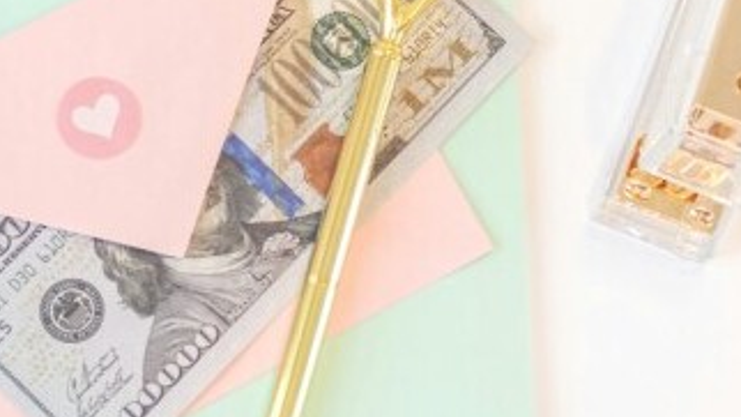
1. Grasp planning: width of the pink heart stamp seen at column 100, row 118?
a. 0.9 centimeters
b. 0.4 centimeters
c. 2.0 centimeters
c. 2.0 centimeters
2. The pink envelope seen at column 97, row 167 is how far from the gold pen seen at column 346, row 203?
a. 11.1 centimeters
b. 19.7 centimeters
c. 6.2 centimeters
c. 6.2 centimeters
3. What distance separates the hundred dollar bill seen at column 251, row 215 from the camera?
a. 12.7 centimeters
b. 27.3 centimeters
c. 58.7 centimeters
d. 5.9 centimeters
c. 58.7 centimeters
